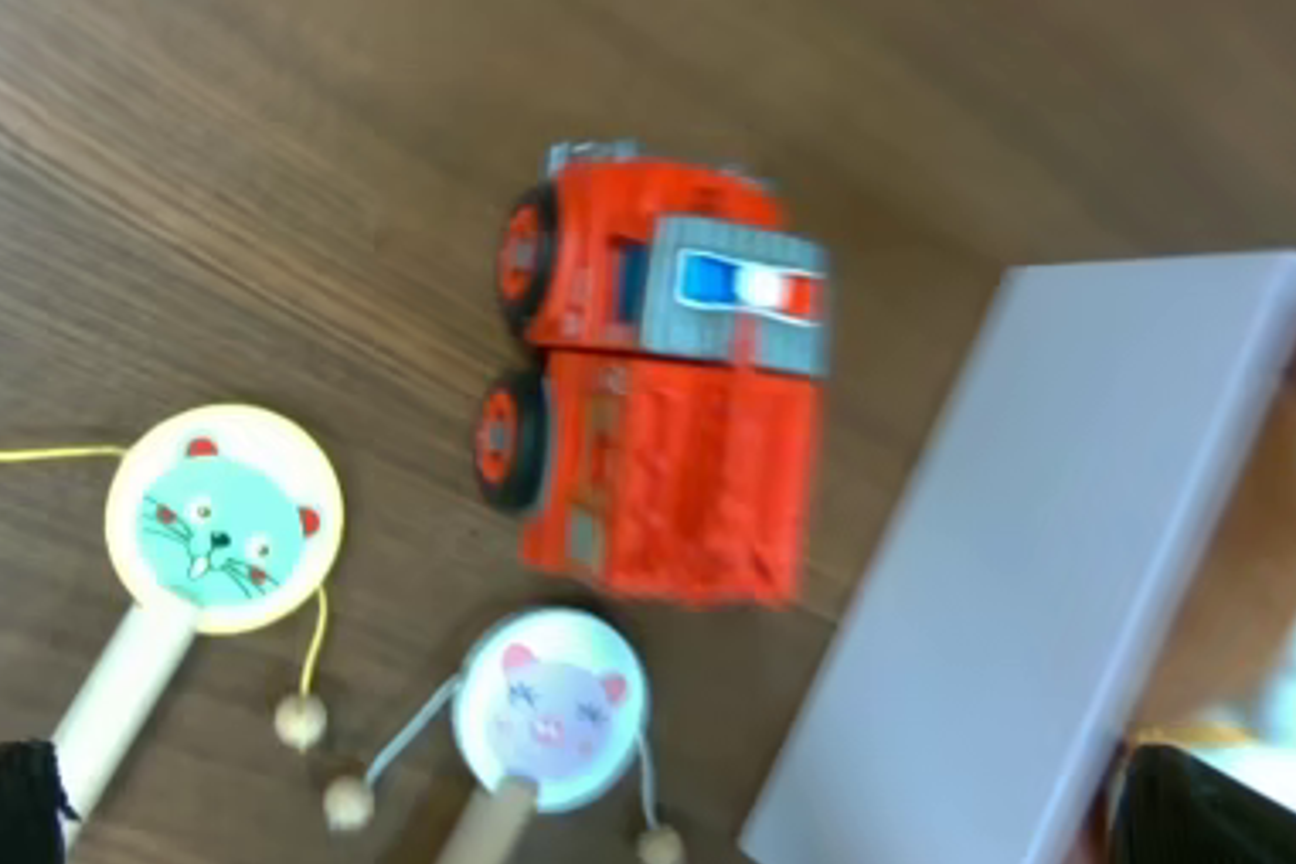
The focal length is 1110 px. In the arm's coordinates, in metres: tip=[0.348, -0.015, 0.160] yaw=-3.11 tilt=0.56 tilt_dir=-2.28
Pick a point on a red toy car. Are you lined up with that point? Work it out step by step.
Red toy car: at (648, 443)
Where the gripper would land: (299, 521)
Offset right in the image ≈ 0.059 m
Offset up in the image ≈ 0.020 m
Image right, in the arm's axes = (cos(yaw), sin(yaw)) = (cos(-3.11), sin(-3.11)) = (-1.000, -0.032)
Image up, in the arm's axes = (-sin(yaw), cos(yaw)) = (0.032, -1.000)
Move = offset right × image right + offset up × image up = 0.059 × (-1.000, -0.032) + 0.020 × (0.032, -1.000) = (-0.058, -0.022) m
Goal = tip + move = (0.348, -0.015) + (-0.058, -0.022) = (0.290, -0.037) m
Distance to move = √((-0.058)² + (-0.022)²) = 0.062 m
Lined up (within 0.02 m)? 0.062 ≥ 0.02, so no
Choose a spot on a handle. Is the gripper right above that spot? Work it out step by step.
Handle: at (481, 845)
Where the gripper would land: (299, 521)
Offset right in the image ≈ 0.042 m
Offset up in the image ≈ -0.080 m
Image right, in the arm's axes = (cos(yaw), sin(yaw)) = (cos(-3.11), sin(-3.11)) = (-1.000, -0.032)
Image up, in the arm's axes = (-sin(yaw), cos(yaw)) = (0.032, -1.000)
Move = offset right × image right + offset up × image up = 0.042 × (-1.000, -0.032) + (-0.080) × (0.032, -1.000) = (-0.045, 0.079) m
Goal = tip + move = (0.348, -0.015) + (-0.045, 0.079) = (0.303, 0.064) m
Distance to move = √((-0.045)² + 0.079²) = 0.091 m
Lined up (within 0.02 m)? 0.091 ≥ 0.02, so no
